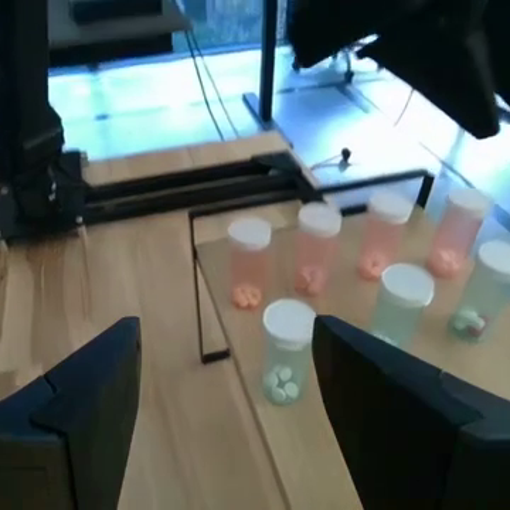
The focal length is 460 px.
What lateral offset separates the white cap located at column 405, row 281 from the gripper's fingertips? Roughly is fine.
4 inches right

